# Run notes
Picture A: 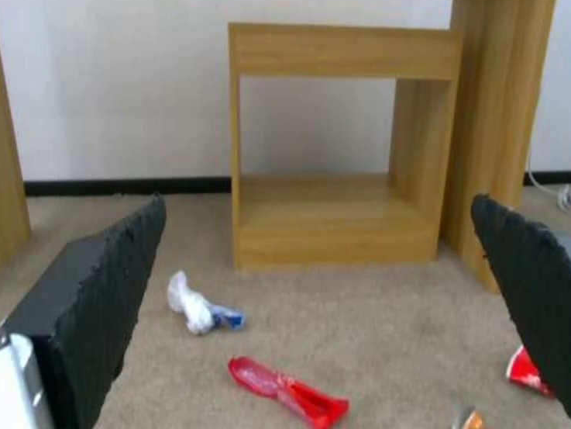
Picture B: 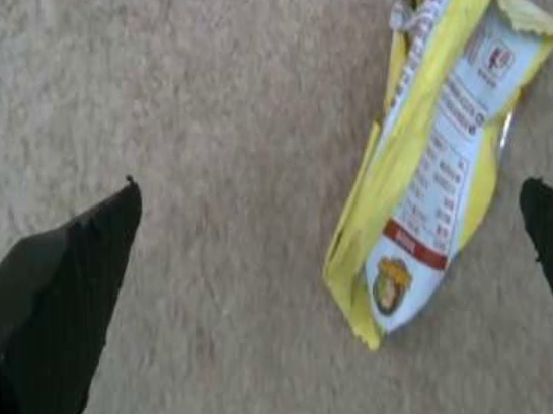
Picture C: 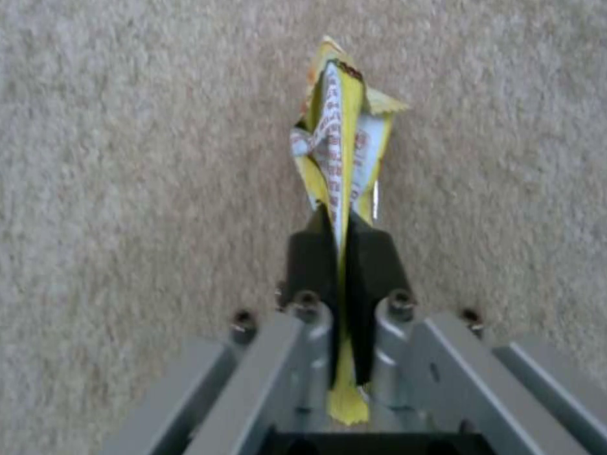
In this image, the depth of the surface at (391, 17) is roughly 0.14 m.
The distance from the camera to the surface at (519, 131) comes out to 0.12 m.
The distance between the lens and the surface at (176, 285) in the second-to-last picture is 0.18 m.
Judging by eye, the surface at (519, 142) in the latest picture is 0.12 m from the camera.
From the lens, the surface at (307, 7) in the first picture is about 1.35 m away.
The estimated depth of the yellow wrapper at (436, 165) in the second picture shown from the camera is 0.15 m.
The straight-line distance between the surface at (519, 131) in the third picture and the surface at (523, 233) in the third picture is 0.03 m.
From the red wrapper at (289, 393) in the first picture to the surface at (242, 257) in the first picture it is 0.43 m.
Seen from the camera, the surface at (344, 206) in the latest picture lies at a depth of 0.12 m.
